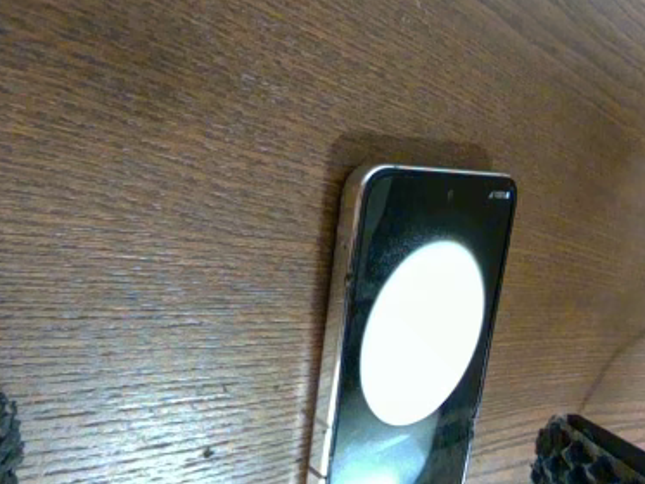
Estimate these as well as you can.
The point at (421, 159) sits 16.3 cm from the camera.
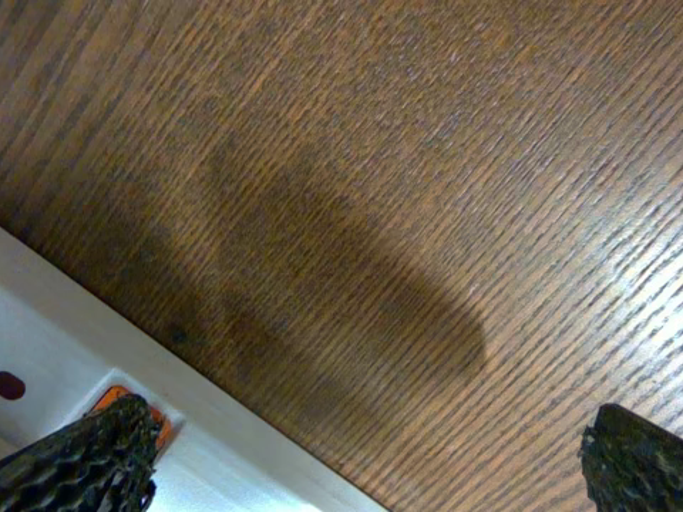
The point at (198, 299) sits 11.7 cm from the camera.
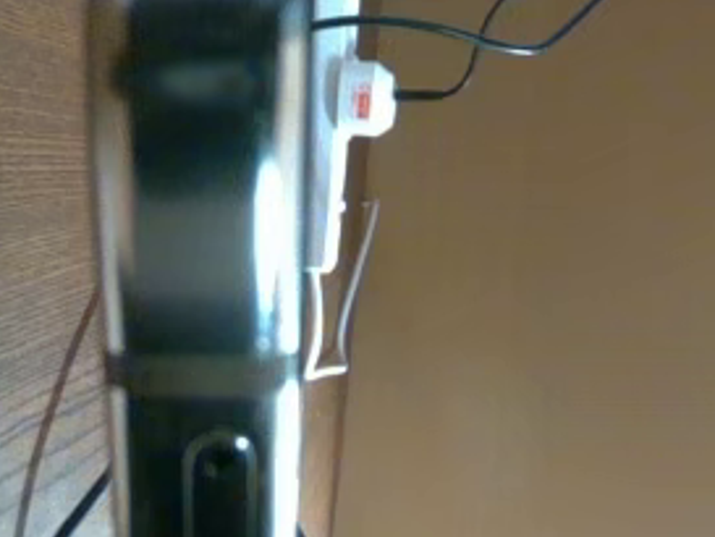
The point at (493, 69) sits 93.9 cm from the camera.
